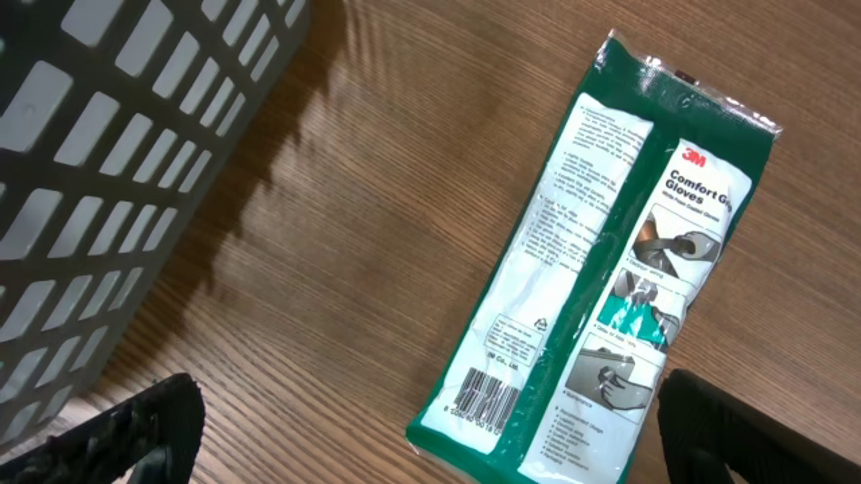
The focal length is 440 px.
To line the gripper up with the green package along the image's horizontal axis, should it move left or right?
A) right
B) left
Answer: A
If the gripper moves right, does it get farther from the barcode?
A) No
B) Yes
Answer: A
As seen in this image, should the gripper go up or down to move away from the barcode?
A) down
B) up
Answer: B
